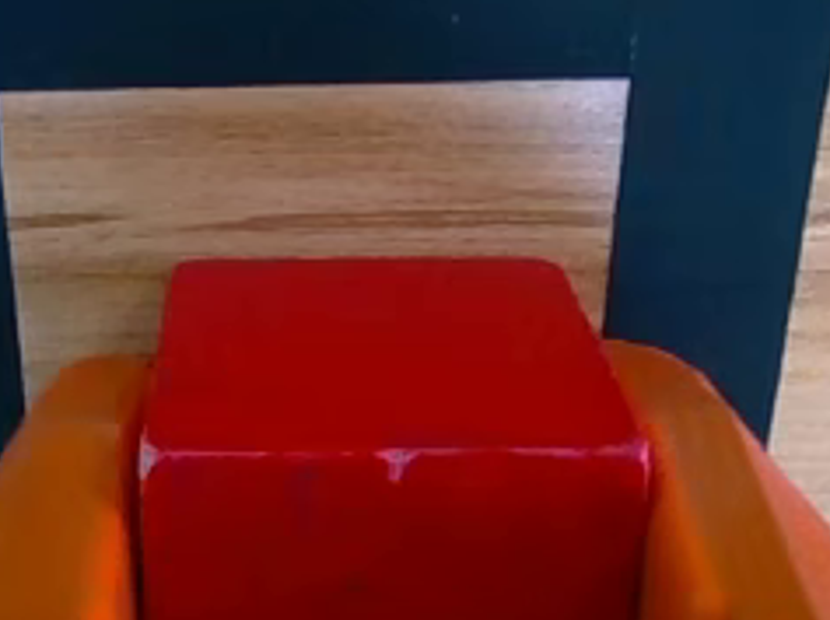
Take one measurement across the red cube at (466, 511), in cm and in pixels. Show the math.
Real span ≈ 4.1 cm
Opposite edges: (138, 511), (649, 511)
Apparent span = 649 − 138 = 511 px
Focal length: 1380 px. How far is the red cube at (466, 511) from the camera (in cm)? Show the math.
Distance = focal length × real span ÷ apparent span = 1380 × 4.1 ÷ 511 = 11.1 cm
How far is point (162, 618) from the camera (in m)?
0.115
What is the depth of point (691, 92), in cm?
13.6
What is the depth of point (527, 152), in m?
0.138
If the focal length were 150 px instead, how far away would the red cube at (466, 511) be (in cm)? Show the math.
Distance = focal length × real span ÷ apparent span = 150 × 4.1 ÷ 511 = 1.2 cm
